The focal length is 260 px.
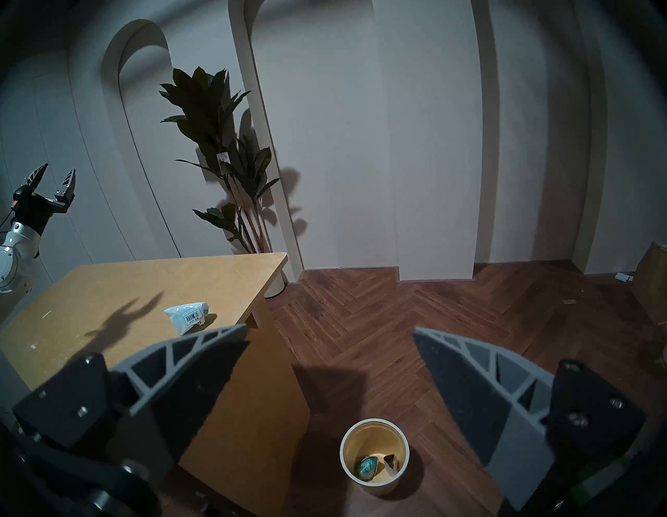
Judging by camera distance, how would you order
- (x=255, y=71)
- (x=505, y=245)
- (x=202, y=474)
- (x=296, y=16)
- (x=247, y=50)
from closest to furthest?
(x=202, y=474) < (x=296, y=16) < (x=247, y=50) < (x=255, y=71) < (x=505, y=245)

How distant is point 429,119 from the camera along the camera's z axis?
1263 mm

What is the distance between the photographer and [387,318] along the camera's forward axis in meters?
1.474

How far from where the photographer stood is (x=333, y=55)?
1353 mm

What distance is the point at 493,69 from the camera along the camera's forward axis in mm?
1197

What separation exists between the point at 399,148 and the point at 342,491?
1.581 m

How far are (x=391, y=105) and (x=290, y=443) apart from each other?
161.0cm

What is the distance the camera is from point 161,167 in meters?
1.985

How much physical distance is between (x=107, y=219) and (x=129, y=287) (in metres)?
2.012

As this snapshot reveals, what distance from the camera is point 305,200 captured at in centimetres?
186.6

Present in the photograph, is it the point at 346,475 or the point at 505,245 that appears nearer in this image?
the point at 346,475

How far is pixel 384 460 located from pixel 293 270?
142.5 centimetres

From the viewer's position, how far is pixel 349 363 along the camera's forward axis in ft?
4.087

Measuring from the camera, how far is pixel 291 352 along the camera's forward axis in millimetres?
1370

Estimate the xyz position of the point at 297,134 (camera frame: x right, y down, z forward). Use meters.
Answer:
(-0.213, -0.826, 1.642)

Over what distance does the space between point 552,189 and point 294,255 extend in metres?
1.849

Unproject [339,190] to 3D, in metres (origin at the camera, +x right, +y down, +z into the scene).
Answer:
(0.066, -0.477, 1.766)

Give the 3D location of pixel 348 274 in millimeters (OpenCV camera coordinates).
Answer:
(142, 122, 1967)

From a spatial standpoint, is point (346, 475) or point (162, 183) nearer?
point (346, 475)

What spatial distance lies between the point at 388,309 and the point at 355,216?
0.700 m

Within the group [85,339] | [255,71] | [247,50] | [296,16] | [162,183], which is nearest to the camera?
[85,339]

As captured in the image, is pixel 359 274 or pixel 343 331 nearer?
pixel 343 331

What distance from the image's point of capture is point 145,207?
2.066 metres
